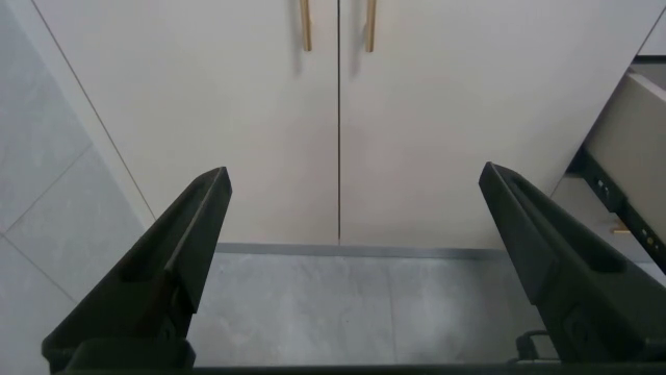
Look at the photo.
Q: Given the grey floor tiles at x=311, y=302 and the point at x=63, y=238, return the one closer to the camera.
A: The point at x=63, y=238
Q: How far is the grey floor tiles at x=311, y=302 from the point at x=47, y=94?
A: 67.3 cm
Q: Compute the norm of the vector from the open drawer at x=635, y=135 to the point at x=213, y=132.
A: 66.2 cm
Q: What's the z-distance of the point at x=579, y=160 from the camera?
A: 60.8 cm
Q: I'd like the distance from the camera to the point at x=213, y=132.
A: 59.7 cm
Q: What depth would a depth sensor at the camera report for the point at x=325, y=290?
A: 88.2 cm
